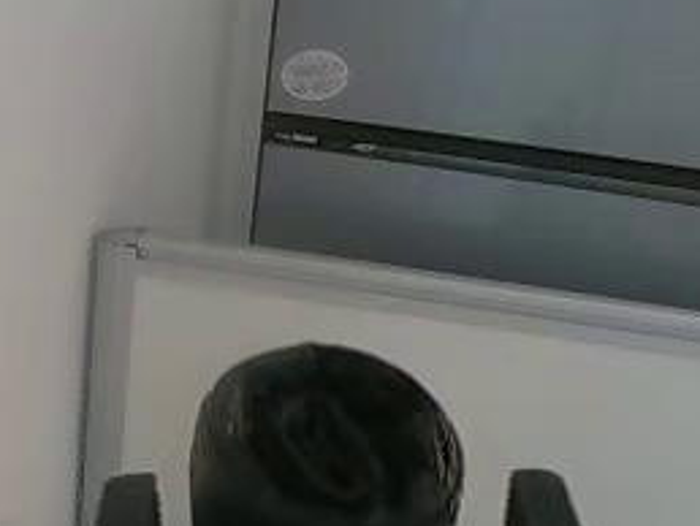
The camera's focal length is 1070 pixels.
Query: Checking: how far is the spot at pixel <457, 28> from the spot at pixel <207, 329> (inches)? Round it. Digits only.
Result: 21
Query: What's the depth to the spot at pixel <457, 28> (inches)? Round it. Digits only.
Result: 47
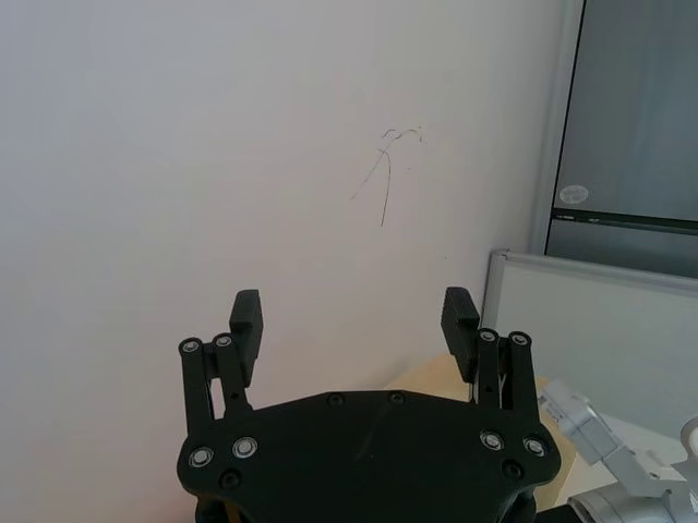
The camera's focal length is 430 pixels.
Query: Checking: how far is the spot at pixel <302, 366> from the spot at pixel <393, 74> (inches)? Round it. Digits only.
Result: 16
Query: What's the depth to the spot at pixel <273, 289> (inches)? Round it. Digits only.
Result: 19
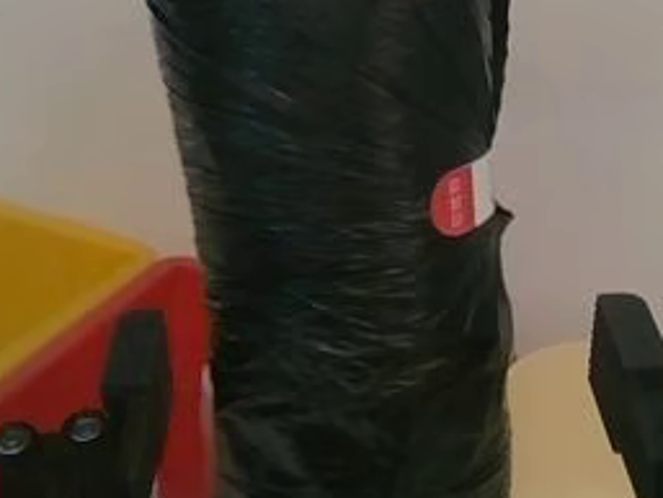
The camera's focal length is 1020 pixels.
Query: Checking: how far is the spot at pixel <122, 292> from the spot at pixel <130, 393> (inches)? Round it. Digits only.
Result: 14
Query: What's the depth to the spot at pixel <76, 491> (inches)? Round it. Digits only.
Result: 6
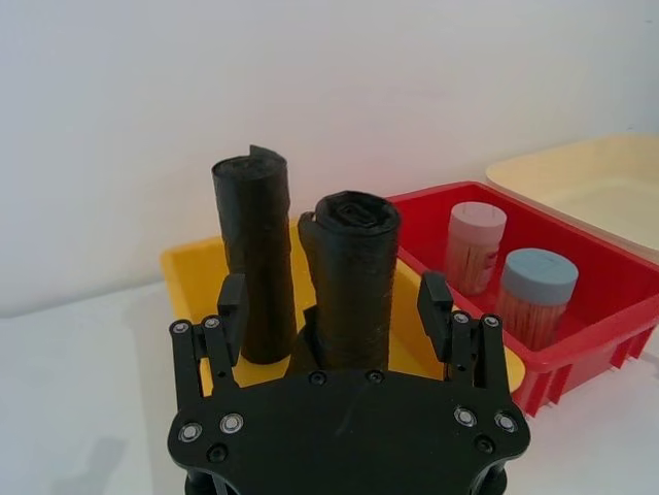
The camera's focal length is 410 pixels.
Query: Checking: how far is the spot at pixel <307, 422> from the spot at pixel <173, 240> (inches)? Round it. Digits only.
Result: 15
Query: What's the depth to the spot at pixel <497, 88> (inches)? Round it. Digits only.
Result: 22
